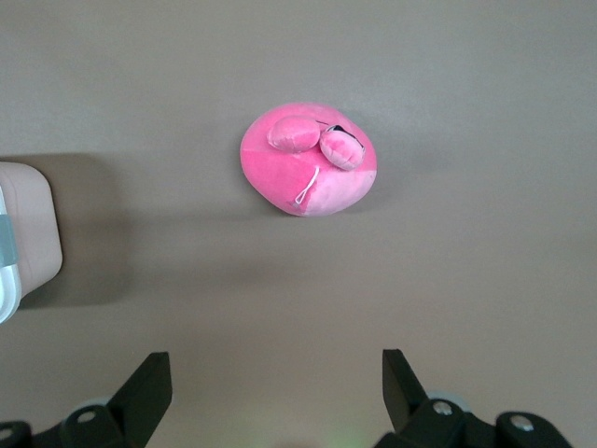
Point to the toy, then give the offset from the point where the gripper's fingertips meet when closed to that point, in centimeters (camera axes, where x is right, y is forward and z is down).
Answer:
(308,161), offset (2.0, 25.7, -13.5)

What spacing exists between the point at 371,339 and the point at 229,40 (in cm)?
53.5

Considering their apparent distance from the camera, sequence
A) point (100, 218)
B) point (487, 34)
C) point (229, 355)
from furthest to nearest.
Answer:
point (229, 355) > point (100, 218) > point (487, 34)

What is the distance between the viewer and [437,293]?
1.999ft

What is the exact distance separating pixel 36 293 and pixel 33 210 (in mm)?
182

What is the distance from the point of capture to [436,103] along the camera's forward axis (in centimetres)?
55.1

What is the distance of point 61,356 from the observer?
2.088 ft

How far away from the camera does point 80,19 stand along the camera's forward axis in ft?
1.75

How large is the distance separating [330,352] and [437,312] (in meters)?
0.20

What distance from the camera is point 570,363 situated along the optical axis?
631mm

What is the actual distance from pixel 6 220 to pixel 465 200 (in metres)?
0.65

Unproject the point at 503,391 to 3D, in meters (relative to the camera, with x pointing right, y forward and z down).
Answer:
(0.364, 0.642, 0.298)

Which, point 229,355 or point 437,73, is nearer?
point 437,73

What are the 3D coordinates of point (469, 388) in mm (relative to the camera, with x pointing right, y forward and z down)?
(303, 642, 293)

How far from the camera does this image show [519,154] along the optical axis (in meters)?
0.56

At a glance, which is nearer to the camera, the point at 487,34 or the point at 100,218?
the point at 487,34

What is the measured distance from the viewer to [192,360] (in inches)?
25.07

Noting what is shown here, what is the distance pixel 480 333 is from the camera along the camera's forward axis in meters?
0.62
